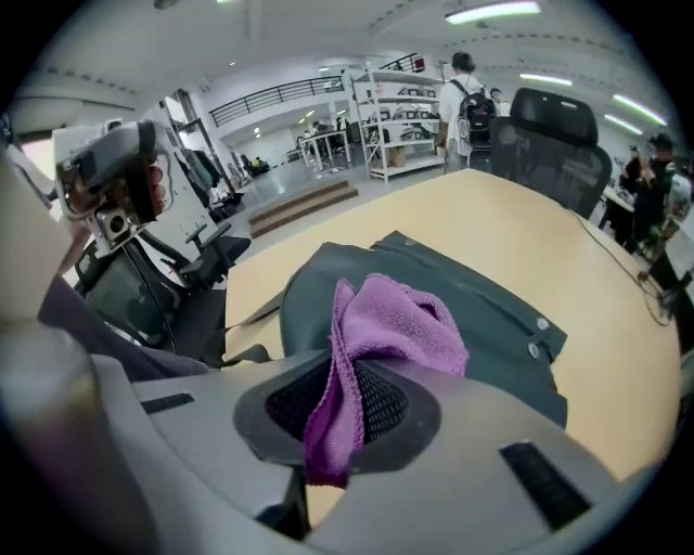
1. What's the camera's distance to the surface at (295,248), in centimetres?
36.8 centimetres.
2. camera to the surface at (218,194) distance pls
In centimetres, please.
282.7 centimetres.
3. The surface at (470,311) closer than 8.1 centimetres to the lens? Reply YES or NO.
NO.
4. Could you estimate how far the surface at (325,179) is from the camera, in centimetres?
294.0 centimetres.
